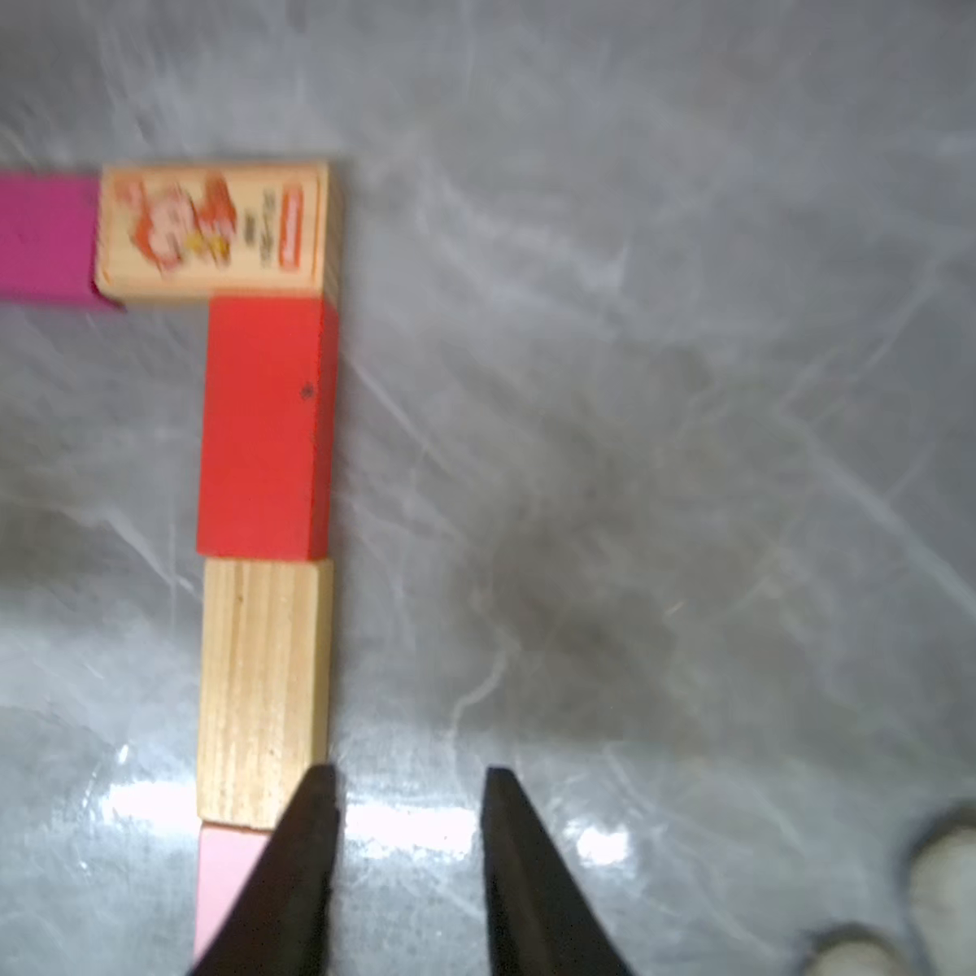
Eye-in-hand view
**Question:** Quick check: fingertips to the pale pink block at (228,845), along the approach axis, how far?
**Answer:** Ignoring sideways offset, the pale pink block at (228,845) is ahead of the fingertips along the gripper's axis by 0.8 inches.

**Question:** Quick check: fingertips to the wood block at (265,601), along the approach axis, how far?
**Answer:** Ignoring sideways offset, the wood block at (265,601) is ahead of the fingertips along the gripper's axis by 1.7 inches.

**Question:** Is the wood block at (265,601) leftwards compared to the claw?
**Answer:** yes

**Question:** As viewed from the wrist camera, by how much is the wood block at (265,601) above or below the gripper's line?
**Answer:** In the wrist camera image, the vertical offset of the wood block at (265,601) from the gripper's pointing line is 0.2 inches up.

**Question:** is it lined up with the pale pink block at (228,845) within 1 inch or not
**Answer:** no

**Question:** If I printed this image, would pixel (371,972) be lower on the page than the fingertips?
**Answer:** Yes.

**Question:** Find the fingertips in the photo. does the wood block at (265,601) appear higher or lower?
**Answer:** The wood block at (265,601) is higher in the photo.

